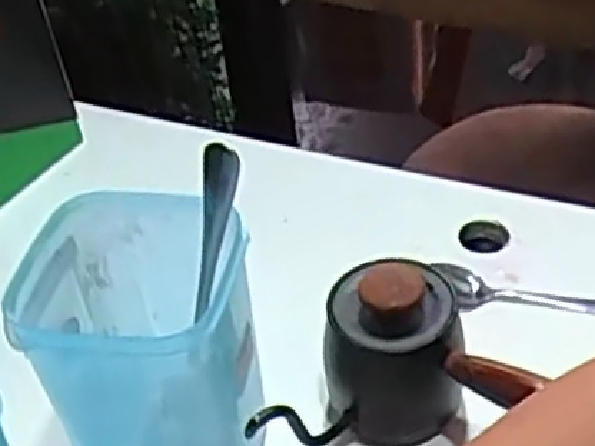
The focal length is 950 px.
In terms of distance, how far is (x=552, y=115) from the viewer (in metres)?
1.039

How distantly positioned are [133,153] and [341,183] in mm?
186

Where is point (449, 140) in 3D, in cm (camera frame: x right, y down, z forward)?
(16.4, -8.8, 100.7)

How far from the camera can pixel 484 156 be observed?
986 millimetres

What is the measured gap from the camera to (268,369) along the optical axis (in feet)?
2.250

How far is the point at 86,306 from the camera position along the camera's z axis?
1.683 ft

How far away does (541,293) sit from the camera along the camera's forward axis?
0.616 metres

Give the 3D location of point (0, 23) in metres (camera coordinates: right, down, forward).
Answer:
(-0.189, -0.129, 0.657)

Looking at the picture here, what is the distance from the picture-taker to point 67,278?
0.495 metres

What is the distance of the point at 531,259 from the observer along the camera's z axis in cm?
63.5

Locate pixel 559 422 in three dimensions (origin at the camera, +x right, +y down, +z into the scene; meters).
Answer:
(0.106, 0.081, 0.371)

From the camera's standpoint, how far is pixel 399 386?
0.502 meters

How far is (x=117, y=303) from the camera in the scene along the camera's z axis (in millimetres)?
523
